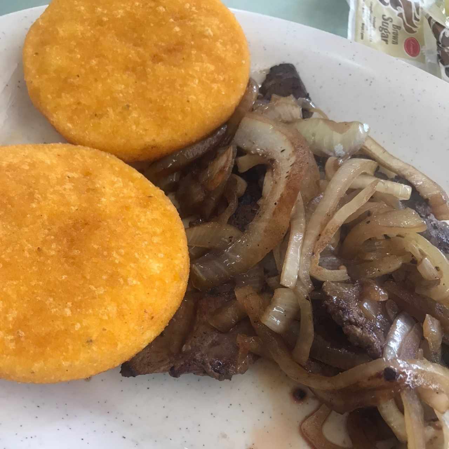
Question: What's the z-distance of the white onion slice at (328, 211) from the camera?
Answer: Around 266 mm.

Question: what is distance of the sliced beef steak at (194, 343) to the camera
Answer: Around 265 mm.

